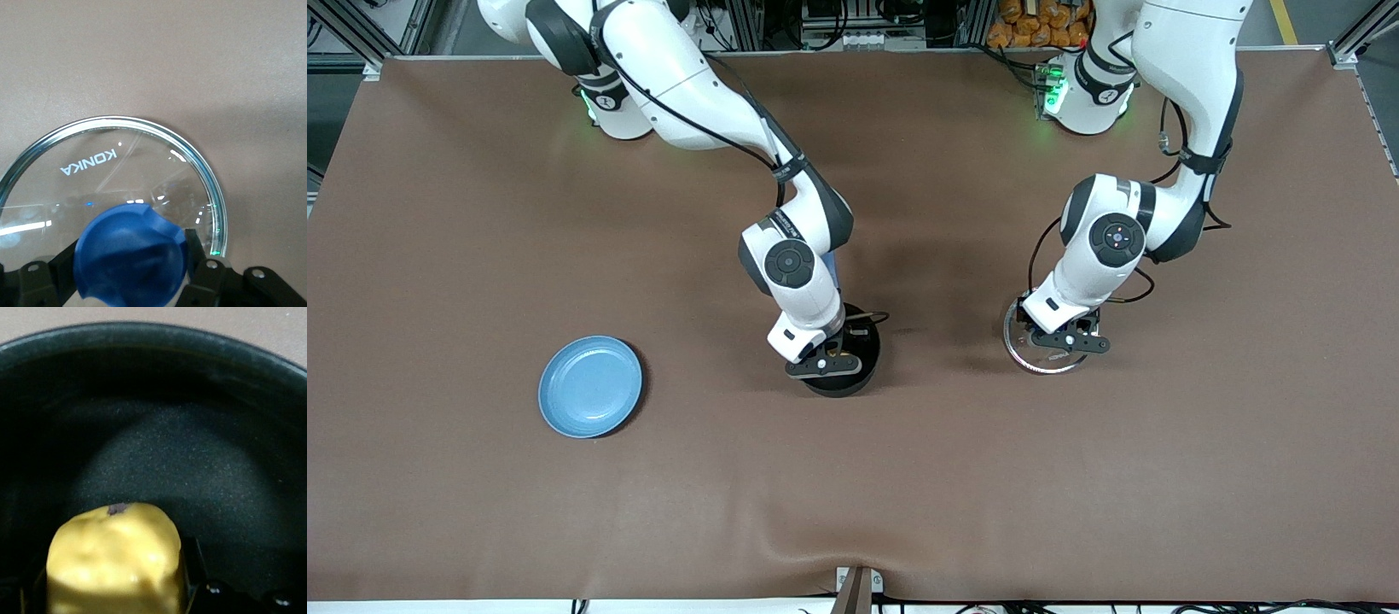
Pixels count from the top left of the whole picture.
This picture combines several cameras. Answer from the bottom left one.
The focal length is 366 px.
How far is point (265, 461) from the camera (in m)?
0.158
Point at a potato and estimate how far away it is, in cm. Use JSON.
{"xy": [113, 572], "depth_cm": 11.9}
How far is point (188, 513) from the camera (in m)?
0.164
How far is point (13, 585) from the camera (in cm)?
11.5
